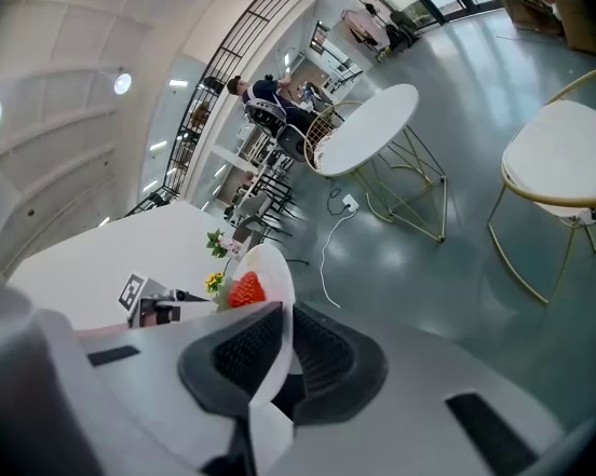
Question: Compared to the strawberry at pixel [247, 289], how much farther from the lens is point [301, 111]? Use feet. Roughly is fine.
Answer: about 4 feet

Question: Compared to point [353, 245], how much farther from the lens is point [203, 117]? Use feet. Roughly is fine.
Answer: about 9 feet

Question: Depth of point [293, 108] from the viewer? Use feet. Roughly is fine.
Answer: about 5 feet

